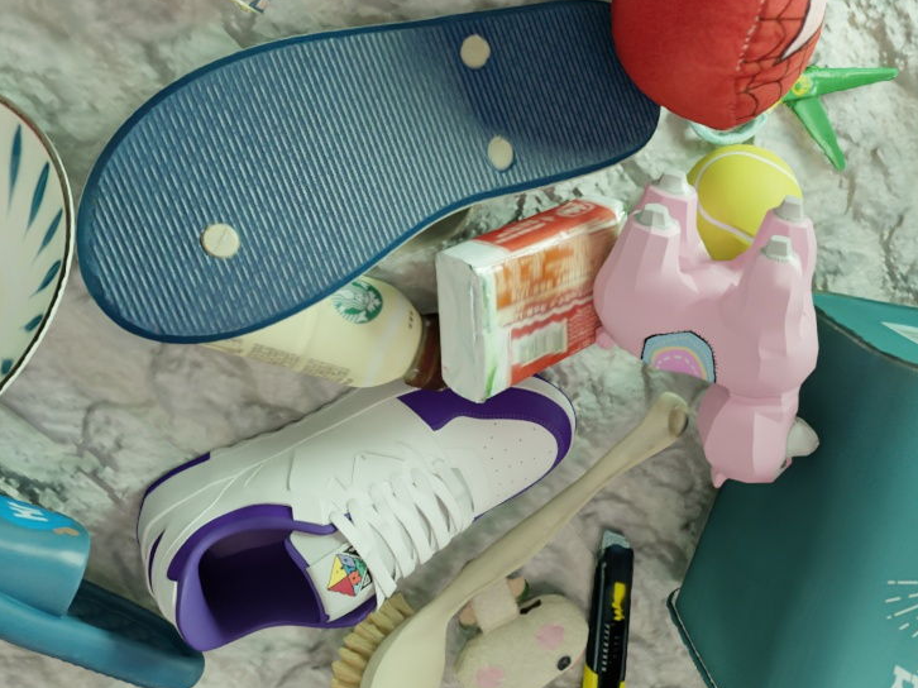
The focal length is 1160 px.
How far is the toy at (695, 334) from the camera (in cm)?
58.5
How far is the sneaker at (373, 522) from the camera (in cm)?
60.2
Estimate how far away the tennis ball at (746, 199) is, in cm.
61.8
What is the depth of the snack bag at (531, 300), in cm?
59.4
